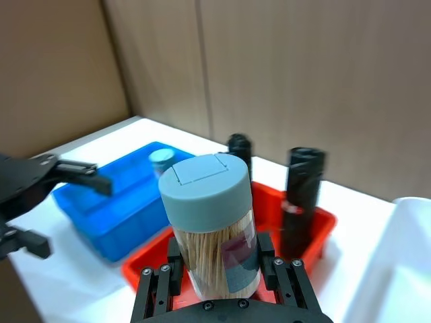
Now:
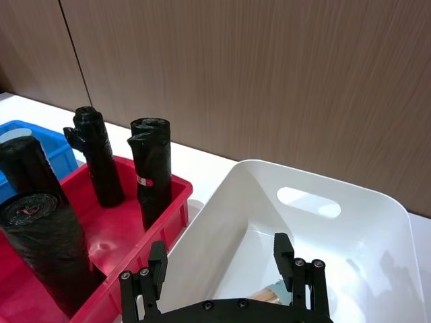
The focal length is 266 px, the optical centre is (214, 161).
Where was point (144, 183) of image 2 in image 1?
[293, 210]
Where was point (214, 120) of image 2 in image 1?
[345, 149]
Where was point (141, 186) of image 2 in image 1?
[287, 213]
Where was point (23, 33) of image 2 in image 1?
[163, 67]
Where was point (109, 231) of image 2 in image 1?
hidden
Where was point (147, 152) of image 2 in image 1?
[304, 181]
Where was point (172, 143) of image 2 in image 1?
hidden
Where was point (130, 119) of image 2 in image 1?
hidden
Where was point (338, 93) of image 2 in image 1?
out of view
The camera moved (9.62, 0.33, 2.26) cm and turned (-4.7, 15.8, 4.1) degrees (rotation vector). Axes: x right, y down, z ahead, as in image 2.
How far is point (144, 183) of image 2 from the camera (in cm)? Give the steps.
Same point in image 1: (293, 210)
Lens distortion: small
With the camera's turn undone = (293, 210) rotated by (4.7, -15.8, -4.1) degrees = (219, 183)
Disparity in x = 219 − 144 = 75 px
Pixels from centre = 219 − 214 = 5 px
Depth = (focal length × move right − pixels from centre × move ahead) ÷ disparity = (266 × 9.62 − 5 × 2.26) ÷ 75 = (2558.92 − 11.3) ÷ 75 = 2547.62 ÷ 75 = 34.0 cm
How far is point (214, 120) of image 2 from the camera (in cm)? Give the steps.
Same point in image 1: (345, 149)
Lens distortion: small
With the camera's turn undone = (345, 149) rotated by (4.7, -15.8, -4.1) degrees = (262, 123)
Disparity in x = 262 − 214 = 48 px
Pixels from centre = 262 − 214 = 48 px
Depth = (focal length × move right − pixels from centre × move ahead) ÷ disparity = (266 × 9.62 − 48 × 2.26) ÷ 48 = (2558.92 − 108.48) ÷ 48 = 2450.44 ÷ 48 = 51.1 cm
